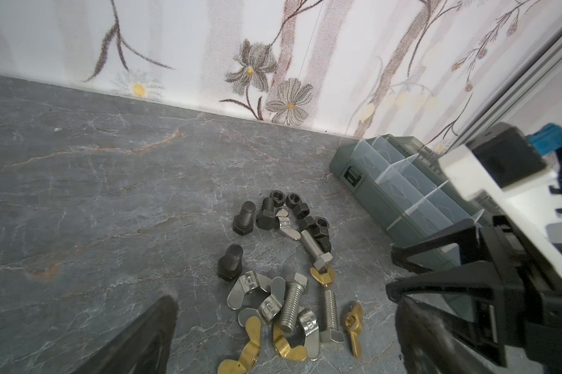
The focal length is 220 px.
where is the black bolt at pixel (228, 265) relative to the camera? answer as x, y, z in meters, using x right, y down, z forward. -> (-0.055, 0.077, 0.216)
